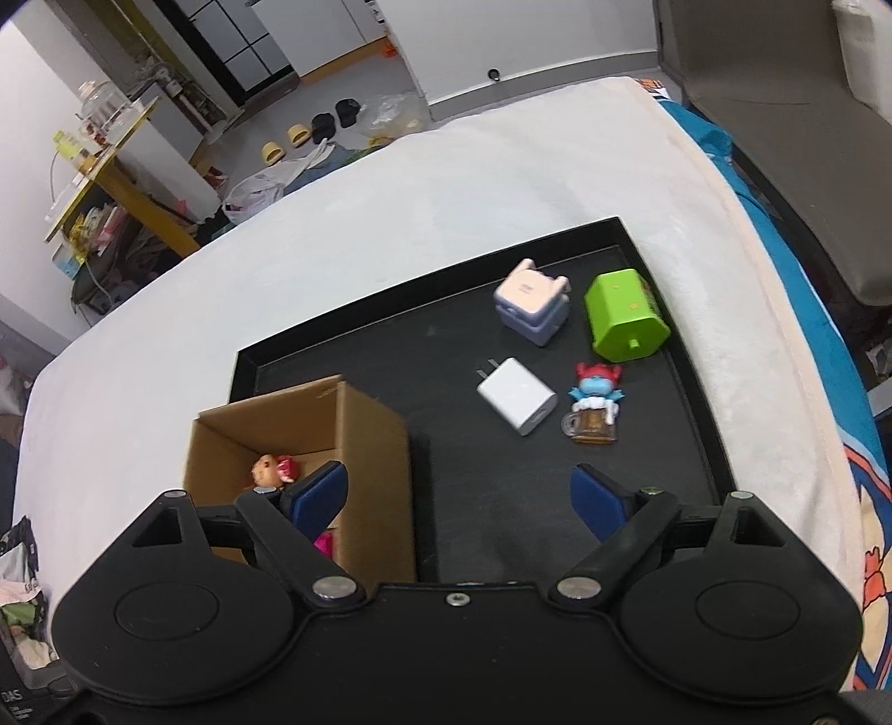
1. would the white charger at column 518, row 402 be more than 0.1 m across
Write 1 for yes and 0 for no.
0
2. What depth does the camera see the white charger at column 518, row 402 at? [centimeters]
29.7 cm
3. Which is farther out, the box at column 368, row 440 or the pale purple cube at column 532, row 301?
the pale purple cube
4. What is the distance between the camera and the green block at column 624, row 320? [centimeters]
26.4 cm
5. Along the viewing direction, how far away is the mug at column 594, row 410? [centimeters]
27.6 cm
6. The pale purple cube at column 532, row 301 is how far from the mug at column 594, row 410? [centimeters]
9.1 cm
